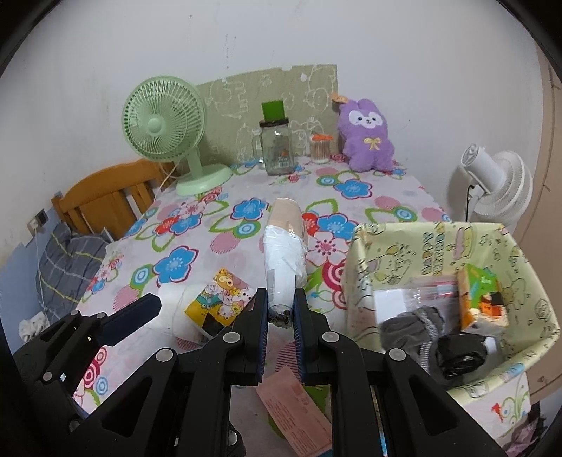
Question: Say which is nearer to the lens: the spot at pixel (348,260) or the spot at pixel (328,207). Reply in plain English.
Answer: The spot at pixel (348,260) is closer to the camera.

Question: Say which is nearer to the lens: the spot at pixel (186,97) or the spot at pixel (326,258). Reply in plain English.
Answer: The spot at pixel (326,258) is closer to the camera.

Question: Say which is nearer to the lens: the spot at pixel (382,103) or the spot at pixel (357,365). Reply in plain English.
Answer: The spot at pixel (357,365) is closer to the camera.

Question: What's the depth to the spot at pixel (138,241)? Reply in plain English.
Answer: Close to 40.1 centimetres.

